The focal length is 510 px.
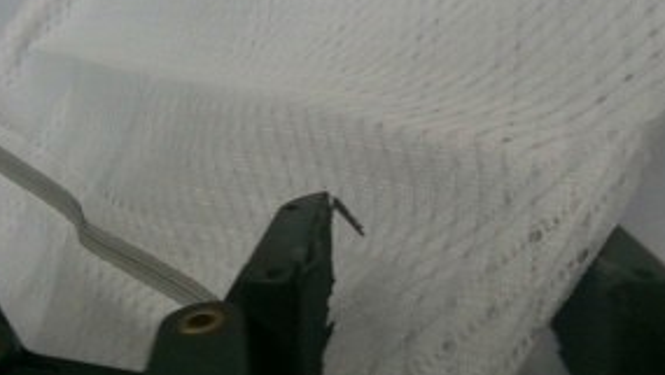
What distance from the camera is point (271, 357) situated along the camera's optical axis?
7.9 cm

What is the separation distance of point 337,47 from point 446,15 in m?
0.04

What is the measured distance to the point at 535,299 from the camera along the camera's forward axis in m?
0.09

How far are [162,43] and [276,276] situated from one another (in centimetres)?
19.0

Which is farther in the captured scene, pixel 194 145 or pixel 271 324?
pixel 194 145

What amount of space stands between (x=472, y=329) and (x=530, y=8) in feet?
0.28

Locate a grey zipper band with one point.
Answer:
[61, 210]

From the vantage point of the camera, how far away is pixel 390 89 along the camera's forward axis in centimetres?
15.1

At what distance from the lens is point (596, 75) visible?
0.332ft

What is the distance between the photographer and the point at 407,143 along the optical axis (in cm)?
13.0

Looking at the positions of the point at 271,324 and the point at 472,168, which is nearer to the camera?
the point at 271,324

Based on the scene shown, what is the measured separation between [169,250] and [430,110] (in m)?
0.10

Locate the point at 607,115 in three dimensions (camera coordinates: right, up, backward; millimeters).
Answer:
(53, 14, -93)

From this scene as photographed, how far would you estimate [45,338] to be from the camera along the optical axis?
20.6 cm

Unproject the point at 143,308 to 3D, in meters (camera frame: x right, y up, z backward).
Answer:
(-0.063, -0.041, -0.179)

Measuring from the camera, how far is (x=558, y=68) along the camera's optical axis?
11.1 cm

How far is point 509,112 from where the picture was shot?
4.47 inches

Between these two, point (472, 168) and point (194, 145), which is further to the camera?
point (194, 145)
